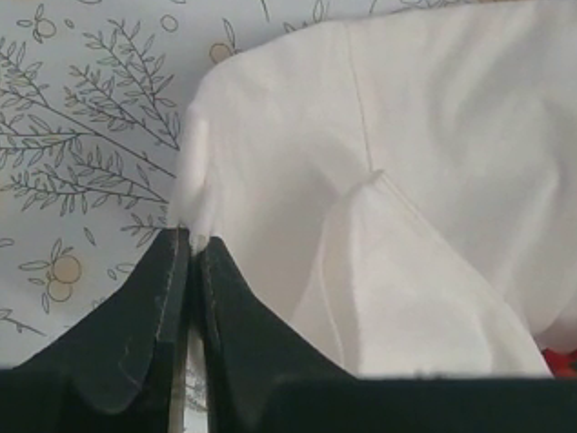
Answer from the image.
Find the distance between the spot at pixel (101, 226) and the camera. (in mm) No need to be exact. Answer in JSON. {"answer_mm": 249}
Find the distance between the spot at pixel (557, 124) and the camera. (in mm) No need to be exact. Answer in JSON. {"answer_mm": 288}
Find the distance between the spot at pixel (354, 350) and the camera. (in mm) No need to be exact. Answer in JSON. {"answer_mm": 233}
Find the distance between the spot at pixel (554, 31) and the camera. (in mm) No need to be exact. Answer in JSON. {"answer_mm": 290}
